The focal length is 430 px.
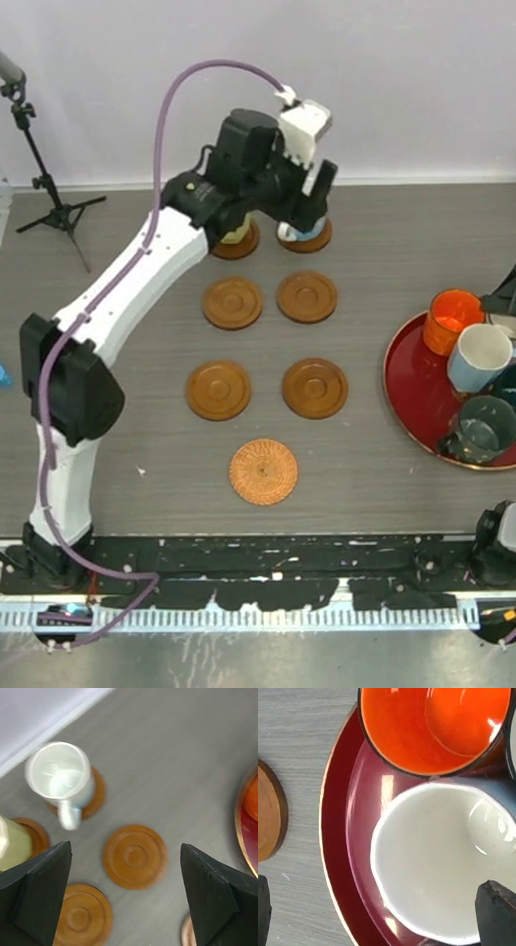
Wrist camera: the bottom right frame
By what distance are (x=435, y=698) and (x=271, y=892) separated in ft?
0.837

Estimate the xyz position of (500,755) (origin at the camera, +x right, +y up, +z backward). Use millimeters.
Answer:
(62, 33, -238)

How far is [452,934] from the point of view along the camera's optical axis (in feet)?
0.709

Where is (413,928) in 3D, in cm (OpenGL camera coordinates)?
(1.4, -5.8, -22.4)

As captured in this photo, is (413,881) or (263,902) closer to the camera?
(263,902)

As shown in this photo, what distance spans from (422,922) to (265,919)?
0.337ft

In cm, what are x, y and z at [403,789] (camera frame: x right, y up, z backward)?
(1.3, 2.1, -34.5)

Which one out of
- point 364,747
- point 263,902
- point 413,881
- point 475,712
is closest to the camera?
point 263,902

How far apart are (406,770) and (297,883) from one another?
0.220 meters

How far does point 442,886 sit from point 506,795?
0.207ft

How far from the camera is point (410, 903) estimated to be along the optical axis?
0.230 metres

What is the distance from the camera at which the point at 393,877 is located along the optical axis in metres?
0.231

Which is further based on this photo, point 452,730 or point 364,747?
point 364,747

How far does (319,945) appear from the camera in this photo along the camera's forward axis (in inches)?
16.41

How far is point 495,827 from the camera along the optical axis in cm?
30.3

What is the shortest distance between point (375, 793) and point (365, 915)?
0.107 m

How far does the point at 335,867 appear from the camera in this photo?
367 millimetres

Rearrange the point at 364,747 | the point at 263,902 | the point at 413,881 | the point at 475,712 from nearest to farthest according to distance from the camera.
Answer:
1. the point at 263,902
2. the point at 413,881
3. the point at 475,712
4. the point at 364,747

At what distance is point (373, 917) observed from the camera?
1.233 ft

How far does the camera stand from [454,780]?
0.213m

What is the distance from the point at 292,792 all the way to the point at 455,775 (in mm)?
210

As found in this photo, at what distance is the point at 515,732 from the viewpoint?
203mm
